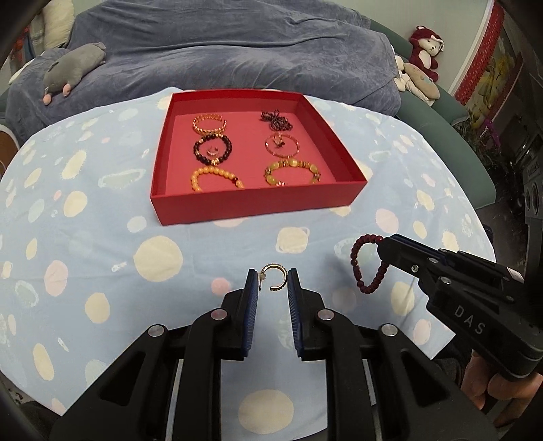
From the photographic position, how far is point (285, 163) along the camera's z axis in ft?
0.943

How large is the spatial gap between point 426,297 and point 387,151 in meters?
0.318

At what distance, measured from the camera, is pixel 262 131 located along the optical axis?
0.329 m

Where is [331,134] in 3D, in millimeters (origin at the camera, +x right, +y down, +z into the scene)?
(89, -129, 289)

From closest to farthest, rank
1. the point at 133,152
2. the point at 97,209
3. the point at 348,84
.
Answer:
the point at 97,209 < the point at 133,152 < the point at 348,84

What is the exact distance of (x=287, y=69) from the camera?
0.750 meters

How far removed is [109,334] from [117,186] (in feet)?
0.603

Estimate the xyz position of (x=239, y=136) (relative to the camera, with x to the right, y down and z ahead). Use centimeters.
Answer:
(-5.2, -13.3, 31.1)

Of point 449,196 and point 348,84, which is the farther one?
point 348,84

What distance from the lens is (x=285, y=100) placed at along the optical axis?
1.164ft

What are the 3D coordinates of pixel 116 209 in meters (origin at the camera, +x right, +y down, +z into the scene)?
(-0.188, -0.013, 0.202)

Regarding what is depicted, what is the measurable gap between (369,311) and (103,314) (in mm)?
280

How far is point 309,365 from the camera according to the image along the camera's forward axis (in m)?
0.158

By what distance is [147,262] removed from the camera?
18.1cm

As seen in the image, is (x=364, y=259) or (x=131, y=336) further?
(x=364, y=259)

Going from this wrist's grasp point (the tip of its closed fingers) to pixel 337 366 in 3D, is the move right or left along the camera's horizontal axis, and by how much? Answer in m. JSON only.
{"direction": "right", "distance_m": 0.019}

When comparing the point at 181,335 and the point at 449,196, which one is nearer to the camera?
the point at 181,335

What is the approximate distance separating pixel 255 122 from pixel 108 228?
28.9 centimetres

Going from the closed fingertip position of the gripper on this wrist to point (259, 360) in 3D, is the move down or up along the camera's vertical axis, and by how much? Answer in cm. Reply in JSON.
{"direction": "down", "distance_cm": 8.9}

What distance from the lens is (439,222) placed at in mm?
307

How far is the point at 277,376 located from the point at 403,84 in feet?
5.785

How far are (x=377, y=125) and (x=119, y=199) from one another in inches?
22.73

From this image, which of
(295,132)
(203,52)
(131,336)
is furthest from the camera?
(203,52)

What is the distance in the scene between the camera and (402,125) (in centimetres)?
53.9

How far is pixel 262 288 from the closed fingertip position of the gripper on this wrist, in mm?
71

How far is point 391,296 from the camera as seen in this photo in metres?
0.211

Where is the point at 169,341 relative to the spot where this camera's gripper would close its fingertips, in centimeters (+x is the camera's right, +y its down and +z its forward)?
(-3.8, 1.1, -6.8)
